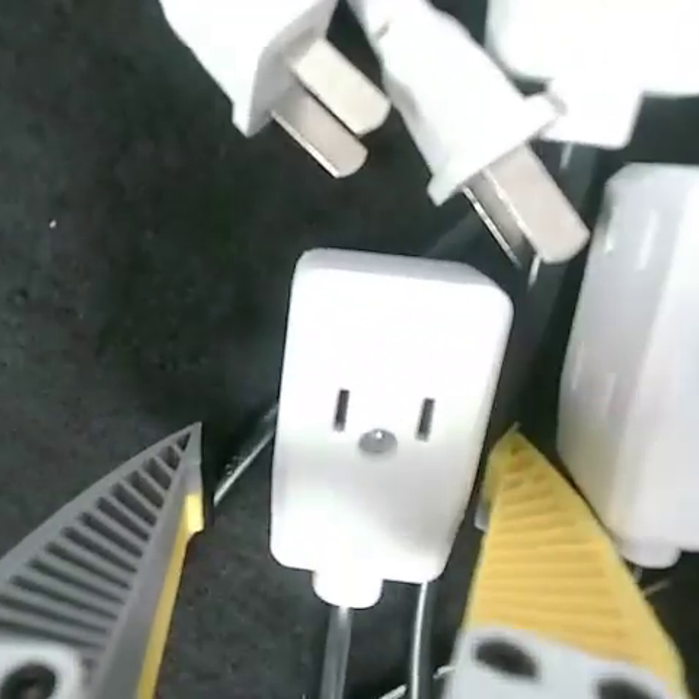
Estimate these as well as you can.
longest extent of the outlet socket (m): 0.066
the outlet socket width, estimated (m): 0.035
